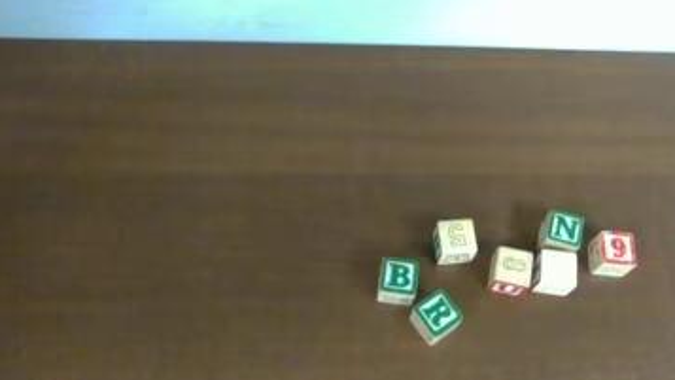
Query: The spot at pixel (337, 360) and the spot at pixel (596, 135): which of them is farther from the lens?
Result: the spot at pixel (596, 135)
Query: Estimate the distance from the camera to the spot at pixel (91, 46).
Result: 24.8 inches
Query: What is the Euclidean distance between the spot at pixel (84, 29) and the spot at pixel (494, 104)?
Result: 16.0 inches
Query: camera to the spot at pixel (169, 146) distance pls
Result: 22.9 inches
Query: What's the spatial distance between the spot at pixel (337, 360) and the spot at pixel (621, 108)?
Result: 15.0 inches
Query: Compute the depth of the spot at pixel (494, 104) in camera coordinates.
Result: 23.8 inches
